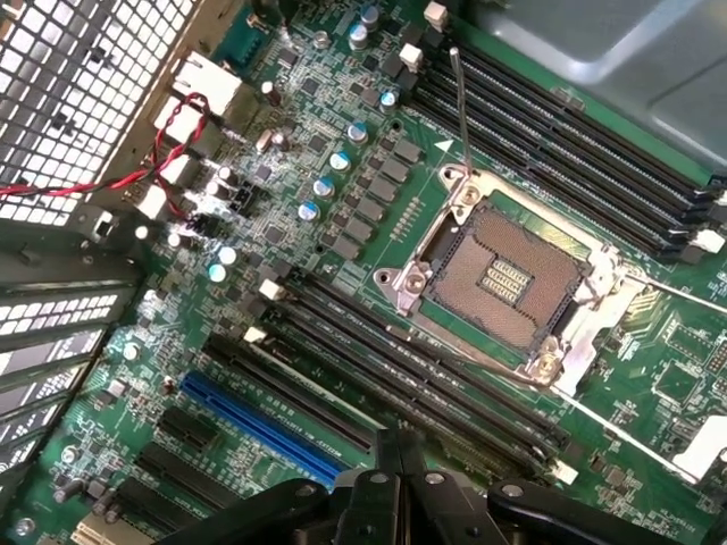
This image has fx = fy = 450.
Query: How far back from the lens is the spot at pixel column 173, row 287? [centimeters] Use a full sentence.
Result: The range from the camera to the spot at pixel column 173, row 287 is 21.1 cm.
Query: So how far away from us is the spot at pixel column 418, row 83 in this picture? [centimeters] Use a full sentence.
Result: From the viewpoint of this photo, the spot at pixel column 418, row 83 is 18.9 cm away.
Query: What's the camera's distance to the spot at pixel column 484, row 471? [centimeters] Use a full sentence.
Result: The range from the camera to the spot at pixel column 484, row 471 is 20.3 cm.
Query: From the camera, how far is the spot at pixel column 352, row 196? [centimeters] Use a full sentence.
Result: From the lens, the spot at pixel column 352, row 196 is about 20.6 cm away.
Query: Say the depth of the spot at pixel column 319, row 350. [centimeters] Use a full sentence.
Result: In this image, the depth of the spot at pixel column 319, row 350 is roughly 20.8 cm.
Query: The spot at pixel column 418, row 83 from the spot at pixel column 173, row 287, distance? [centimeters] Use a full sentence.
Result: The real-world distance between the spot at pixel column 418, row 83 and the spot at pixel column 173, row 287 is approximately 14.5 cm.
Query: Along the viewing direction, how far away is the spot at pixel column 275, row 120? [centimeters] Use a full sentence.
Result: The spot at pixel column 275, row 120 is at a depth of 20.7 cm.
